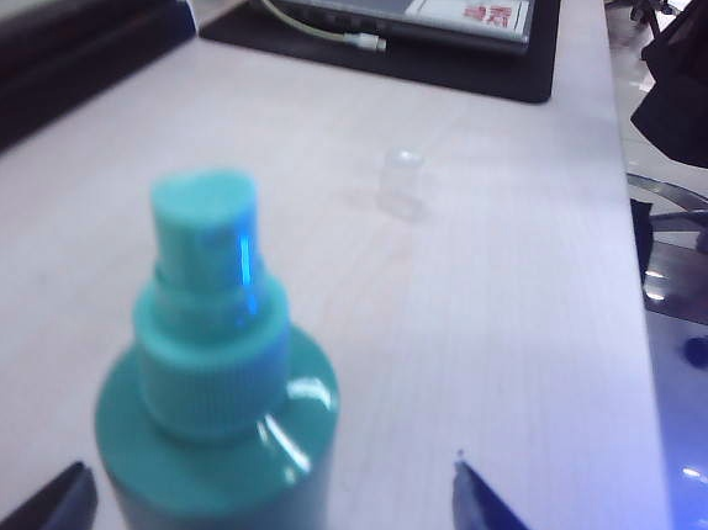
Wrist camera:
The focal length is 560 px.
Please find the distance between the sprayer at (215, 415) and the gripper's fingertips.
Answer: 0.7 in
